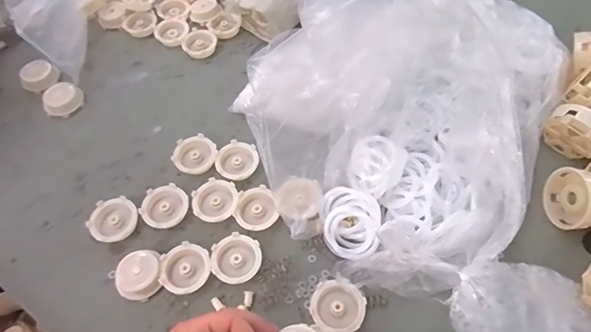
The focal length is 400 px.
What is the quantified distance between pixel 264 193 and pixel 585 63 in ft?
1.50

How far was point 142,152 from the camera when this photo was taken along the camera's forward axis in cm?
54.1

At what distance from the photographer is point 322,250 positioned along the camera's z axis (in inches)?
17.84

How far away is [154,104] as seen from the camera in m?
0.58

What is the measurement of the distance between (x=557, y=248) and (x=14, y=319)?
0.85 m

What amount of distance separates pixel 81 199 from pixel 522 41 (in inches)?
23.50

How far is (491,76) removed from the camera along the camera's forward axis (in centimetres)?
44.6

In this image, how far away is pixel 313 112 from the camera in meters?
0.48

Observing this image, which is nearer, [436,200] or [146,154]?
[436,200]

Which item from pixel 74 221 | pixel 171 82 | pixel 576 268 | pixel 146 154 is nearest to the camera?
pixel 576 268

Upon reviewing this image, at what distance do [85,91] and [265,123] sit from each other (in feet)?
1.05

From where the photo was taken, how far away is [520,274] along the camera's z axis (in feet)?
1.39

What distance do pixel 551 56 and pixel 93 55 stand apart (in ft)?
2.20

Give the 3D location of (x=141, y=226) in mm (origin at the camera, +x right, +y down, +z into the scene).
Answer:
(-183, 72, 478)

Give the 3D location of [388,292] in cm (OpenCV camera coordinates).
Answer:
(9.8, 13.4, 42.6)

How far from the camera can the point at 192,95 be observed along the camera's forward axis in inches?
23.42

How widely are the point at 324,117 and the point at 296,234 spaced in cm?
14.5

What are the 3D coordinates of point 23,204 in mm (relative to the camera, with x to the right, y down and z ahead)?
(-334, 48, 496)

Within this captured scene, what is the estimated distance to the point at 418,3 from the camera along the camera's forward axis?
1.421 ft

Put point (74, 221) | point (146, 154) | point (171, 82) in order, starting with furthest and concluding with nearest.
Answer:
point (171, 82), point (146, 154), point (74, 221)

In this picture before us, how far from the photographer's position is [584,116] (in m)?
0.47

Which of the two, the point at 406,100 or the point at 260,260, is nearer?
the point at 260,260

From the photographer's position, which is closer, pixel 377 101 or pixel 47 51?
pixel 377 101
